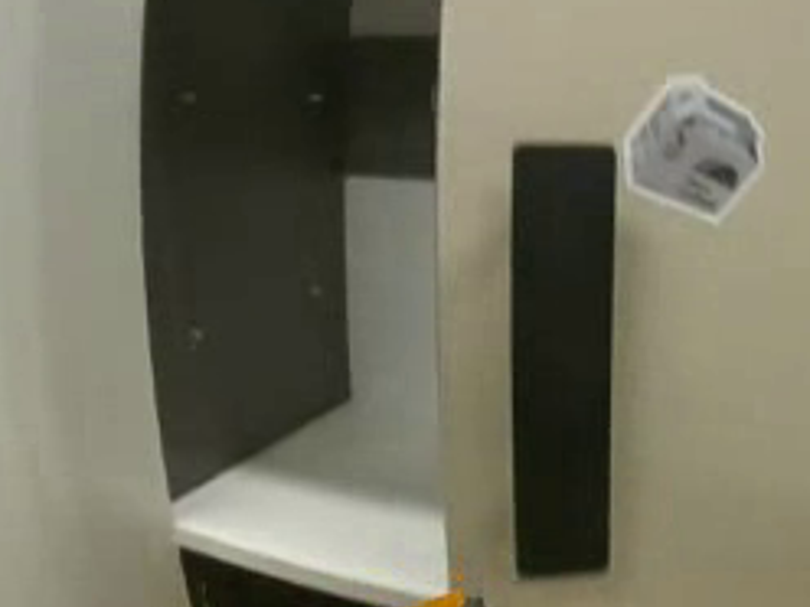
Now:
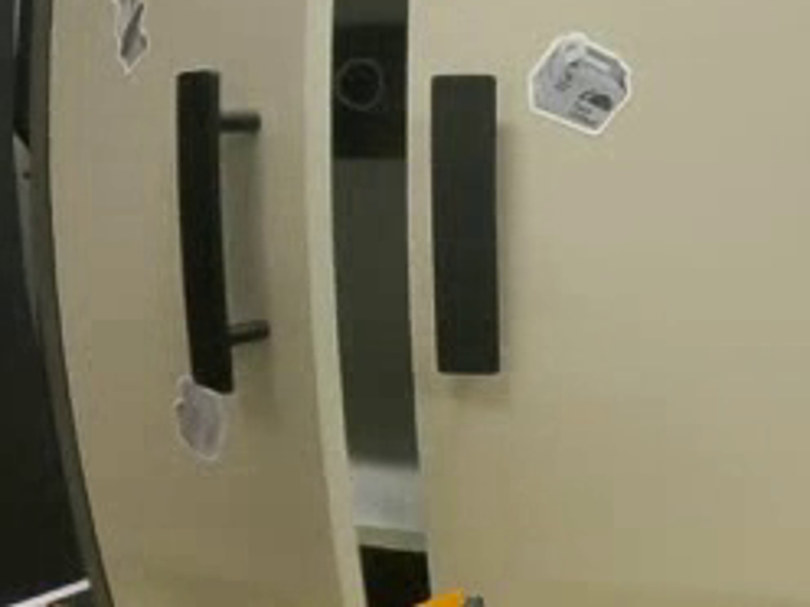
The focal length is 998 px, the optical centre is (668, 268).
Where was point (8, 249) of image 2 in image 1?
hidden
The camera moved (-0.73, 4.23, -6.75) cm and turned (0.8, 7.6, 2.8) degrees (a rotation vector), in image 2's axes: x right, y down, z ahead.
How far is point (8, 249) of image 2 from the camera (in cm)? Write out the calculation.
Match in image 1: hidden, so can't triangulate
Estimated depth ≈ 100.9 cm
